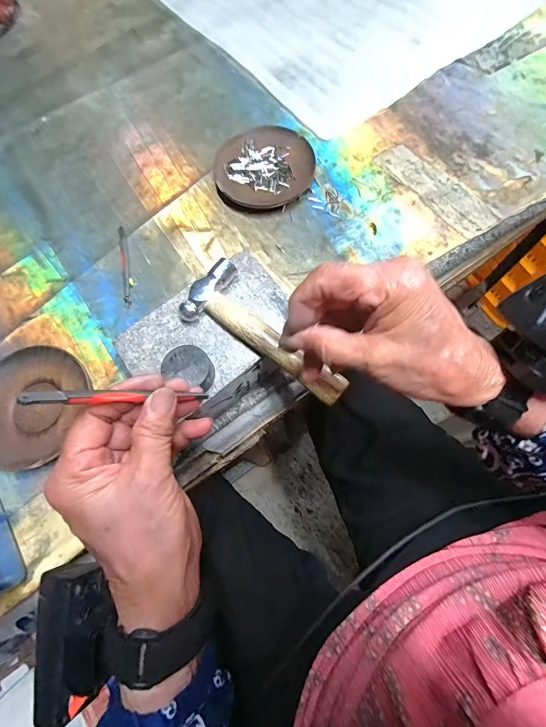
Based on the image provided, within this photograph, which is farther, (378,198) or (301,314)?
(378,198)

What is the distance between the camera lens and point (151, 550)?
179 millimetres

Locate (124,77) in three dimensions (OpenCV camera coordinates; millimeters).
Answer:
(-202, -390, 495)

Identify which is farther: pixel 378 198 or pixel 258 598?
pixel 378 198

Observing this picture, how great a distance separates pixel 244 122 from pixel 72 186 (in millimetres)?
229

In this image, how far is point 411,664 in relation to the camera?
8.74 inches

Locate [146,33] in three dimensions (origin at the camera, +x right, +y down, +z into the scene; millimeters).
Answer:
(-182, -479, 526)

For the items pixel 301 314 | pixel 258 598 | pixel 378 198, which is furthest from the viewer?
pixel 378 198

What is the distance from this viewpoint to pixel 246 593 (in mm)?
350

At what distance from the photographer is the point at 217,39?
0.51m

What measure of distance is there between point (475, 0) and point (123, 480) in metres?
0.74

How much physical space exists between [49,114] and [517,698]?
70.4 cm

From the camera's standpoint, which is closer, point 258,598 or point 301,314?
point 301,314

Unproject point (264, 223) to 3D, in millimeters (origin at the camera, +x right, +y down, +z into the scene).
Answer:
(-9, -158, 411)

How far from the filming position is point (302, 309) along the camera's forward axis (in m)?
0.21

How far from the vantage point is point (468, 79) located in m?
0.47

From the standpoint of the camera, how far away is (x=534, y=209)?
383 mm

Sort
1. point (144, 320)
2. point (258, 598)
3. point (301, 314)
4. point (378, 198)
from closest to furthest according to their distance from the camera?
point (301, 314), point (144, 320), point (258, 598), point (378, 198)

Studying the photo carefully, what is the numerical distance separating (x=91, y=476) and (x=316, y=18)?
655 millimetres

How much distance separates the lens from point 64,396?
18.4 cm

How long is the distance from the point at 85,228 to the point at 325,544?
0.74m

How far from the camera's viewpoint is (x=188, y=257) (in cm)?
40.2

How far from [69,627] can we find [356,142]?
0.52 meters
